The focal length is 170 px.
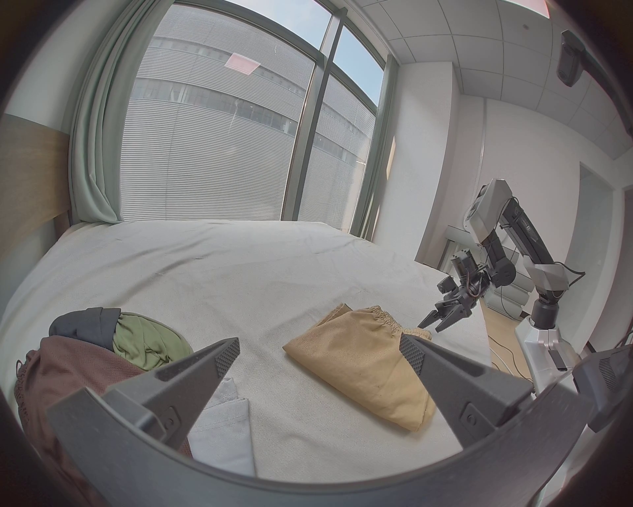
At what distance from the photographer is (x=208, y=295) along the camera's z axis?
351 mm

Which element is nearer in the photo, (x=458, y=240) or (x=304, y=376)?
(x=304, y=376)

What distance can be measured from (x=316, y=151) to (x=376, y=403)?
174.1 cm

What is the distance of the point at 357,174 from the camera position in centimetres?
199.6

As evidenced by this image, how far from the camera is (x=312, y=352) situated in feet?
0.84

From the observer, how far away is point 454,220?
1.90m

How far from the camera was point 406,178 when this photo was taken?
1.83 metres

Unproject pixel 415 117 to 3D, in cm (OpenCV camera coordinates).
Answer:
(121.8, -169.2, 156.6)

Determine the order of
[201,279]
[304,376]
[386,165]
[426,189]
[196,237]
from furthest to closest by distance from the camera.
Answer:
[386,165], [426,189], [196,237], [201,279], [304,376]

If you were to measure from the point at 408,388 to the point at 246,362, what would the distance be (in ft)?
0.83

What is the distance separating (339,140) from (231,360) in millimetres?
1986

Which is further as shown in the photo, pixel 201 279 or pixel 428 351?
pixel 201 279

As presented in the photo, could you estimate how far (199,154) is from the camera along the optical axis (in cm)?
88.4

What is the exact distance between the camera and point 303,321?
0.35 meters

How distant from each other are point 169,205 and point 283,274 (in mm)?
967

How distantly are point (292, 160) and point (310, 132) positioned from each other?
29.5 cm

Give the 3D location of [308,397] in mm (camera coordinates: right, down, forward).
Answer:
(-11, 210, 204)

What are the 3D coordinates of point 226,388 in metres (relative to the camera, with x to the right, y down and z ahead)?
(-0.122, 0.181, 0.176)

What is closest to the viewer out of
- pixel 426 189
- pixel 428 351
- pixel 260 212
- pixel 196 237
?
pixel 428 351

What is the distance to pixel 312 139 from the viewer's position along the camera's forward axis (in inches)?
51.56

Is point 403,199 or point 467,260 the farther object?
point 403,199

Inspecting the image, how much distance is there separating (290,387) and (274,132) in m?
1.57

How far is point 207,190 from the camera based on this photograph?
3.323 ft
